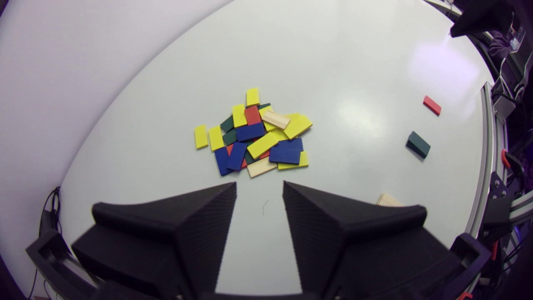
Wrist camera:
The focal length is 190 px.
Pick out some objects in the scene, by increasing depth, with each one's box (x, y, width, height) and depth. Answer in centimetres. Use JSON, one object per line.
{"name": "yellow wooden block", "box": [278, 151, 31, 19], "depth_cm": 25.2}
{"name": "blue wooden block", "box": [269, 147, 32, 18], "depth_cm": 26.0}
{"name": "yellow wooden block", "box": [247, 157, 29, 21], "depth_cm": 26.5}
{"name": "blue wooden block", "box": [274, 138, 30, 14], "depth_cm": 26.6}
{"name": "yellow wooden block", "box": [284, 115, 28, 25], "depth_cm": 27.2}
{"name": "yellow wooden block", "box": [247, 132, 32, 27], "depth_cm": 27.2}
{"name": "blue wooden block", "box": [227, 142, 20, 29], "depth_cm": 27.3}
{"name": "yellow wooden block", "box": [270, 128, 19, 13], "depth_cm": 28.0}
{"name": "blue wooden block", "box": [214, 147, 19, 29], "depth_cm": 28.5}
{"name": "blue wooden block", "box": [236, 122, 28, 20], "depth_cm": 28.5}
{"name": "red wooden block", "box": [244, 106, 18, 19], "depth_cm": 29.6}
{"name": "yellow wooden block", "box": [209, 126, 16, 25], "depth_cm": 30.0}
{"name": "yellow wooden block", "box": [232, 104, 15, 24], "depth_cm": 30.1}
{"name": "yellow wooden block", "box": [194, 125, 14, 24], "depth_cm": 30.8}
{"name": "dark green wooden block", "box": [220, 115, 14, 18], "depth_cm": 30.8}
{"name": "yellow wooden block", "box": [247, 88, 12, 19], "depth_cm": 31.8}

